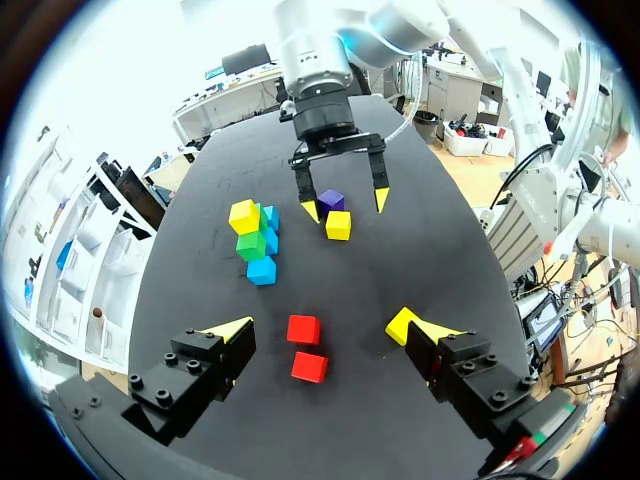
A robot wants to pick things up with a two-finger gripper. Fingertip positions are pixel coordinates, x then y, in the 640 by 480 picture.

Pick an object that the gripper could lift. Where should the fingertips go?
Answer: [[233, 267], [279, 260]]

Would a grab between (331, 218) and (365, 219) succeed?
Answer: No

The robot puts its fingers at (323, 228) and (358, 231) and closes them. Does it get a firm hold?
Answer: Yes

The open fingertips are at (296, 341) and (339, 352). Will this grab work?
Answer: No

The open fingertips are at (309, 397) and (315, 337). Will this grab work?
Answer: No

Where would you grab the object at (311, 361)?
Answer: [[291, 361], [335, 372]]

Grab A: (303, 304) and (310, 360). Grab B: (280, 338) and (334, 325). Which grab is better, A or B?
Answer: B

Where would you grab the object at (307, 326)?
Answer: [[286, 330], [328, 334]]

